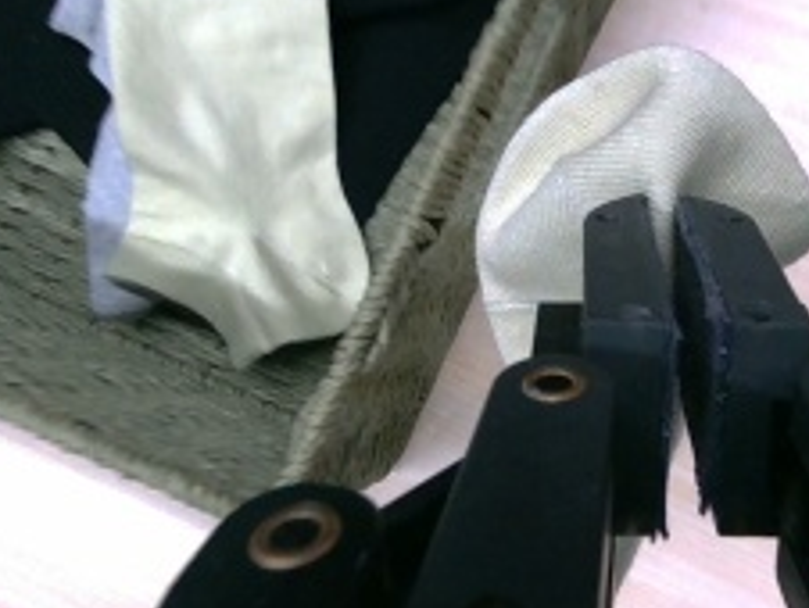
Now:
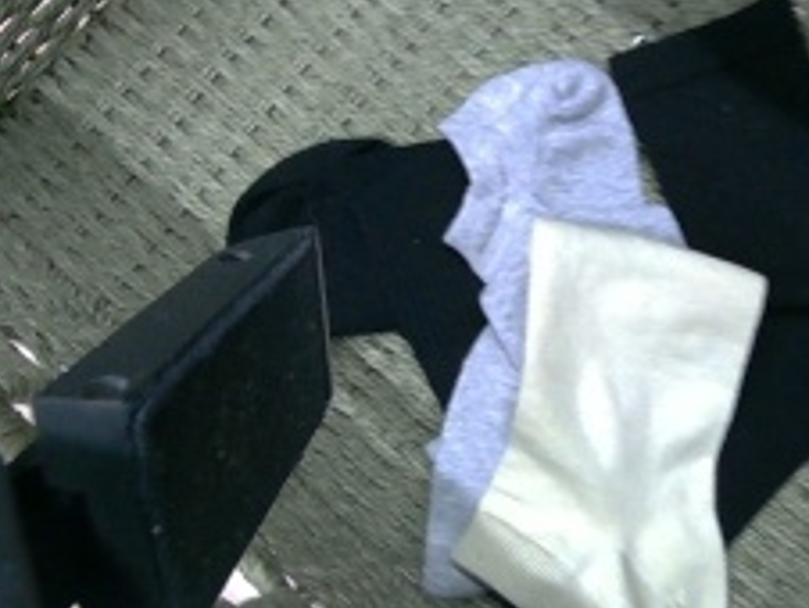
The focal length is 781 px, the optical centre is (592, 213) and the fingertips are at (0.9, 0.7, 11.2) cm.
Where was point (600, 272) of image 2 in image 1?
[176, 10]
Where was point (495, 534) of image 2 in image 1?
[137, 246]
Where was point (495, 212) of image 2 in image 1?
out of view
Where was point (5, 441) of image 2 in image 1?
out of view
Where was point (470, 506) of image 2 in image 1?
[120, 236]
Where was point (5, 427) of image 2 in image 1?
out of view
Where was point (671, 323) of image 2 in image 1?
[252, 41]
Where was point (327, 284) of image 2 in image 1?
out of view
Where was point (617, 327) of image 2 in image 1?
[206, 53]
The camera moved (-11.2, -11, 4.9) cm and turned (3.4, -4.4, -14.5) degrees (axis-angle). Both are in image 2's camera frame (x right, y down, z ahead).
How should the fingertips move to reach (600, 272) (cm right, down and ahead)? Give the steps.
Match in image 1: (176, 10)
Lens distortion: small
Without the rotation = (176, 10) rotated by (-3.4, 4.4, 14.5) degrees = (310, -21)
Parallax in y = -21 − 272 = -293 px
Pixels from centre = -21 − 213 = -234 px
Depth = (focal length × move down − pixels from centre × move ahead) / parallax = (781 × (-11) − (-234) × 4.9) / (-293) = (-8591 − (-1146.6)) / (-293) = -7444.4 / (-293) = 25.4 cm
Right of the camera = (x − centre x) × depth / focal length = (600 − 592) × 25.4 / 781 = 0.3 cm
Down from the camera = (y − centre y) × depth / focal length = (272 − 213) × 25.4 / 781 = 1.9 cm
Offset = (right, down, depth) − fingertips = (0.3, 1.9, 25.4) − (0.9, 0.7, 11.2) = (-0.6, 1.2, 14.2) cm
Would closing now pinch that exact spot? no
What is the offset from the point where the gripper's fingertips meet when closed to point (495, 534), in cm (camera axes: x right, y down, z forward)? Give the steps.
Match in image 1: (137, 246)
Lens distortion: small
Without the rotation = (137, 246) rotated by (-3.4, 4.4, 14.5) degrees = (214, 187)
Parallax in y = 187 − 534 = -347 px
Pixels from centre = 187 − 213 = -26 px
Depth = (focal length × move down − pixels from centre × move ahead) / parallax = (781 × (-11) − (-26) × 4.9) / (-347) = (-8591 − (-127.4)) / (-347) = -8463.6 / (-347) = 24.4 cm
Right of the camera = (x − centre x) × depth / focal length = (495 − 592) × 24.4 / 781 = -3.0 cm
Down from the camera = (y − centre y) × depth / focal length = (534 − 213) × 24.4 / 781 = 10.0 cm
Offset = (right, down, depth) − fingertips = (-3.0, 10.0, 24.4) − (0.9, 0.7, 11.2) = (-3.9, 9.3, 13.2) cm
Would closing now pinch that exact spot? no
